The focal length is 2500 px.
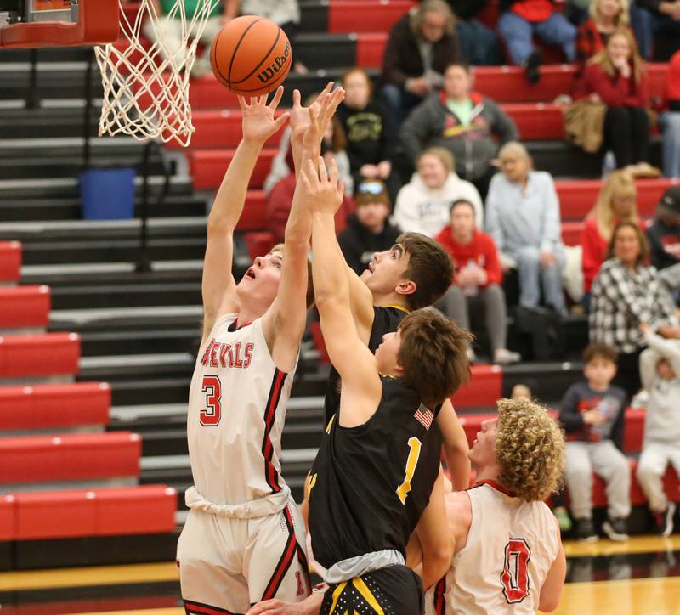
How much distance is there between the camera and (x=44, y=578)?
528 inches

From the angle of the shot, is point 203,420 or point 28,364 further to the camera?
point 28,364

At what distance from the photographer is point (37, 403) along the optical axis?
15.0 metres

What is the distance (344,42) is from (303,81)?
1.19 meters

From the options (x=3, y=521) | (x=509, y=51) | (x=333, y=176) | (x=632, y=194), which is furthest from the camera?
(x=509, y=51)

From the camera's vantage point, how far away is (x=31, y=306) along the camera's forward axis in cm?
1605

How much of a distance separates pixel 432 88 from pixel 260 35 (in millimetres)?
10059

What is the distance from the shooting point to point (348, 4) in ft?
68.1

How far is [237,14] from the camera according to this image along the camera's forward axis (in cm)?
1850

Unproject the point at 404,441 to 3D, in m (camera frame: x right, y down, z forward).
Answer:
(0.19, 0.39, 7.32)

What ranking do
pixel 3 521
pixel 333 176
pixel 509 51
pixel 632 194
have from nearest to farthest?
pixel 333 176 → pixel 3 521 → pixel 632 194 → pixel 509 51

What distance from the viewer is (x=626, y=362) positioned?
1640 cm

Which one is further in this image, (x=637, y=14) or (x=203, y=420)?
(x=637, y=14)

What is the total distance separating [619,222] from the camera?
1688 centimetres

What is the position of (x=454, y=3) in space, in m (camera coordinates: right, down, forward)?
(0.97, -2.58, 21.18)

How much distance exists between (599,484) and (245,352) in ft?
24.2

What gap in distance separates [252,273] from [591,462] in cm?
699

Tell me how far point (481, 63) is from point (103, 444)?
7415 millimetres

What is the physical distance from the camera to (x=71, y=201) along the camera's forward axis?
17694mm

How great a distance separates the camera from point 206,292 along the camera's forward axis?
851cm

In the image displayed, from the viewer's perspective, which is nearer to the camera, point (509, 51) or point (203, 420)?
point (203, 420)

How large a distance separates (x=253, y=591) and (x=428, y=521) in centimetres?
67

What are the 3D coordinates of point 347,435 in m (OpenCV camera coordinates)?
(0.02, 0.37, 7.28)
